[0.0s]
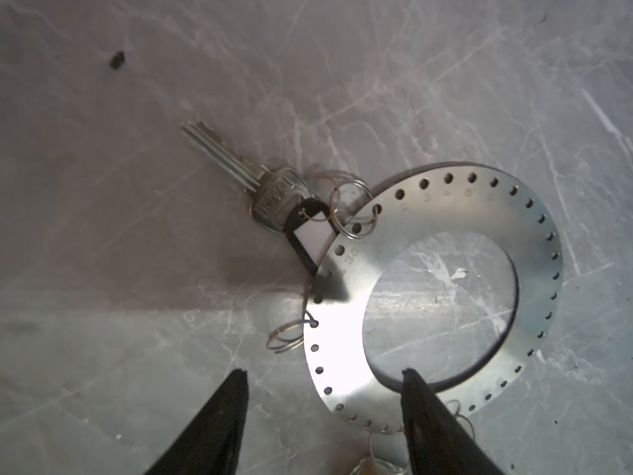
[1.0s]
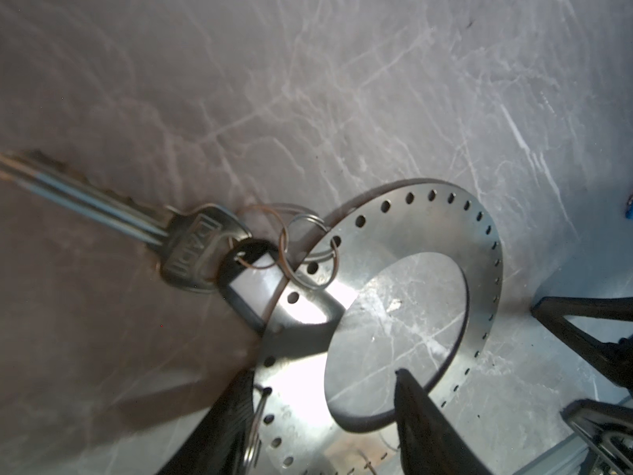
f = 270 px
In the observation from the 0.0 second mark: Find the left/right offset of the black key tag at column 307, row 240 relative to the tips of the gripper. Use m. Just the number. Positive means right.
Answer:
-0.007
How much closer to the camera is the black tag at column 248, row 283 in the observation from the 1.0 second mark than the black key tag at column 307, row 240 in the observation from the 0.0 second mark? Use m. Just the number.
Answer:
0.030
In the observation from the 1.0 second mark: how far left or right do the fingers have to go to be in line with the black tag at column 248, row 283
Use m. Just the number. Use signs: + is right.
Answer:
-0.024
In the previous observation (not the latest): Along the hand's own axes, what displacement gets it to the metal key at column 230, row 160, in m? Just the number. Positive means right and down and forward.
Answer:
-0.036, -0.064, 0.043
